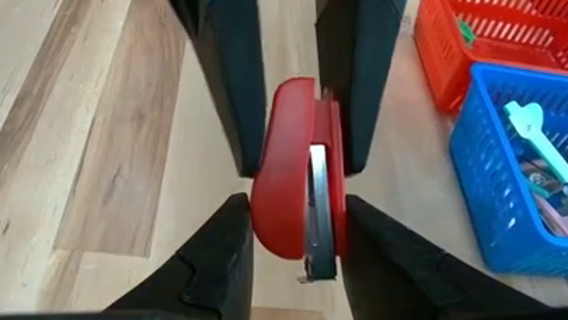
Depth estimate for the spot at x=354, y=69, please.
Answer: About 10.8 centimetres.
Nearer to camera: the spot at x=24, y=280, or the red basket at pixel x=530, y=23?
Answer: The spot at x=24, y=280.
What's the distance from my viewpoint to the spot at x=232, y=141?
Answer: About 10.6 centimetres.
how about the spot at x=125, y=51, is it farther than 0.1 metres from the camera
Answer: Yep.
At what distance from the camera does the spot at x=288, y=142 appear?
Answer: About 10.3 centimetres.
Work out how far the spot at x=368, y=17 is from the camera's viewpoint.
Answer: About 10.8 centimetres.
